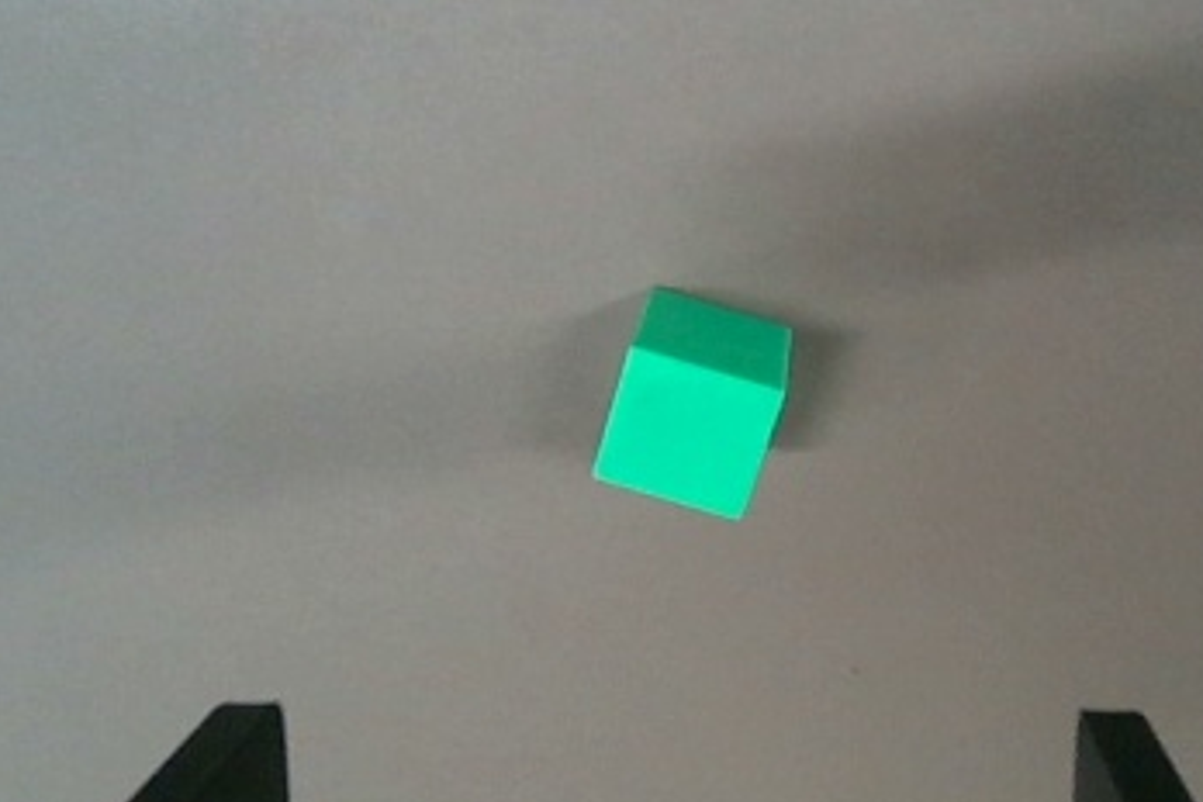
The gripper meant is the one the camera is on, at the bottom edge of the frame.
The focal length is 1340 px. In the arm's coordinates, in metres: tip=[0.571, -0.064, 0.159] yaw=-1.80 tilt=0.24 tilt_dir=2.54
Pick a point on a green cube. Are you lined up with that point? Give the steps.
Green cube: at (700, 395)
Going straight down, the gripper lands at: (769, 404)
Offset right in the picture: about -0.015 m
Offset up in the picture: about 0.001 m
Picture right, in the arm's axes = (cos(yaw), sin(yaw)) = (cos(-1.80), sin(-1.80)) = (-0.227, -0.974)
Picture up, in the arm's axes = (-sin(yaw), cos(yaw)) = (0.974, -0.227)
Move = offset right * picture right + offset up * picture up = -0.015 * (-0.227, -0.974) + 0.001 * (0.974, -0.227) = (0.004, 0.014) m
New position = tip + move = (0.571, -0.064) + (0.004, 0.014) = (0.575, -0.050) m
Distance to move = sqrt(0.004^2 + 0.014^2) = 0.015 m
Lined up (within 0.02 m)? 0.015 < 0.02, so yes
